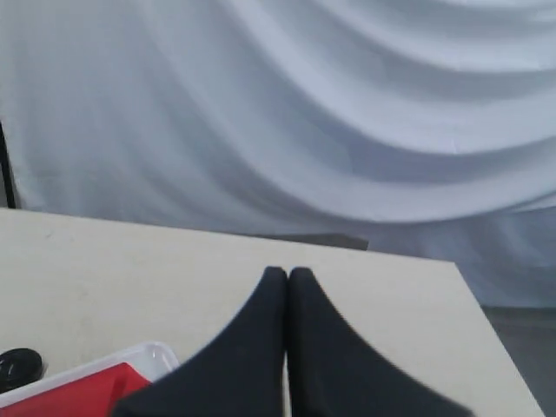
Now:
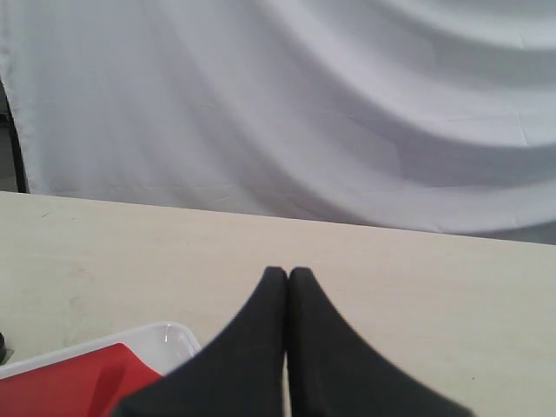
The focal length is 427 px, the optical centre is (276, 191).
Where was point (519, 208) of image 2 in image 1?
[450, 202]
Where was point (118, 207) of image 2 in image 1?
[108, 225]
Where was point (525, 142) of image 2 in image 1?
[457, 150]
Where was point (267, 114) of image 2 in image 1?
[235, 121]
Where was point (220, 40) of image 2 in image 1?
[193, 56]
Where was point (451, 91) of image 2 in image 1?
[397, 106]
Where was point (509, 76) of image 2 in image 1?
[447, 94]
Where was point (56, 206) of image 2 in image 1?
[55, 225]
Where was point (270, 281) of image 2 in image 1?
on the gripper
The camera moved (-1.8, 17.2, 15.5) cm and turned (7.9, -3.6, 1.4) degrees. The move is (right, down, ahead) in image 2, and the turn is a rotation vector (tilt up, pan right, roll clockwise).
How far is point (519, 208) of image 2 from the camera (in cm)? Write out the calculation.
Match in image 1: (450, 202)
Lens distortion: small
Without the rotation = (450, 202) rotated by (-7.9, 3.6, -1.4) degrees = (486, 258)
Parallax in y = 258 − 208 = 50 px
Pixels from centre = 258 − 191 = 67 px
Depth = (focal length × move down − pixels from centre × move ahead) / parallax = (427 × 17.2 − 67 × 15.5) / 50 = (7344.4 − 1038.5) / 50 = 6305.9 / 50 = 126.1 cm
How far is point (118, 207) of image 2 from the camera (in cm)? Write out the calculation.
Match in image 1: (108, 225)
Lens distortion: small
Without the rotation = (108, 225) rotated by (-7.9, 3.6, -1.4) degrees = (137, 288)
Parallax in y = 288 − 207 = 81 px
Pixels from centre = 288 − 191 = 97 px
Depth = (focal length × move down − pixels from centre × move ahead) / parallax = (427 × 17.2 − 97 × 15.5) / 81 = (7344.4 − 1503.5) / 81 = 5840.9 / 81 = 72.1 cm
